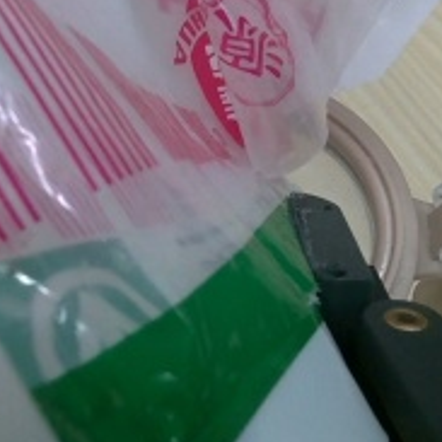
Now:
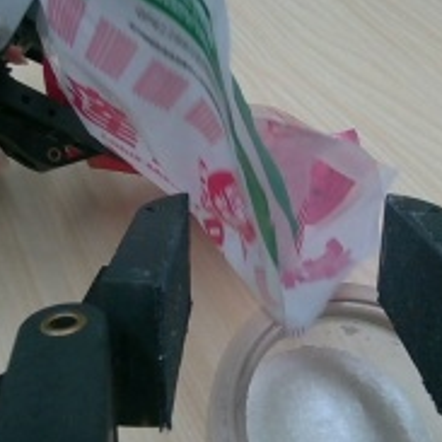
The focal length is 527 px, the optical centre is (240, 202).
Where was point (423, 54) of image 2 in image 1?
out of view
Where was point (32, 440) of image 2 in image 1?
on the gripper
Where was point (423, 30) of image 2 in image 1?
out of view
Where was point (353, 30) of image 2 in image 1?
out of view
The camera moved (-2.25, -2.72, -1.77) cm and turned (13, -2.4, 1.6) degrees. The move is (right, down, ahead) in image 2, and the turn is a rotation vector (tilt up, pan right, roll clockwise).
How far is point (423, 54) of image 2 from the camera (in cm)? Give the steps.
Match in image 1: out of view, so can't triangulate
Depth: about 39.0 cm
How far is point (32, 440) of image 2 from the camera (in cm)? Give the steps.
Match in image 1: it moves with the camera, so can't triangulate
Depth: about 5.0 cm
